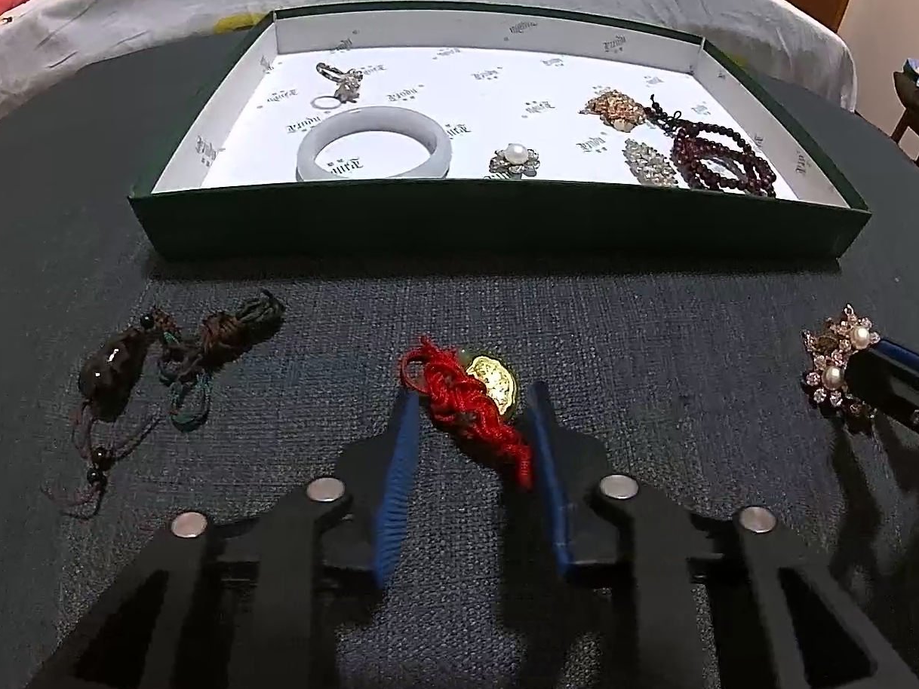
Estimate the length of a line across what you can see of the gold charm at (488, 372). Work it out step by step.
Actual span ≈ 1.8 cm
Endpoints: (475, 356), (514, 404)
Span in the image = √((514 − 475)² + (404 − 356)²) = 62 px
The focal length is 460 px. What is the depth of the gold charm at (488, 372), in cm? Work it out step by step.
Distance from the camera = focal length × actual span / span in the image = 460 × 1.8 / 62 = 13.4 cm
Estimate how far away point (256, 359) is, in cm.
13.5
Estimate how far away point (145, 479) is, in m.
0.103
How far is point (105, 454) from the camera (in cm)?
10.2
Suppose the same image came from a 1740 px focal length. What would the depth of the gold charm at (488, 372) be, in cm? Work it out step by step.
Distance from the camera = focal length × actual span / span in the image = 1740 × 1.8 / 62 = 50.5 cm
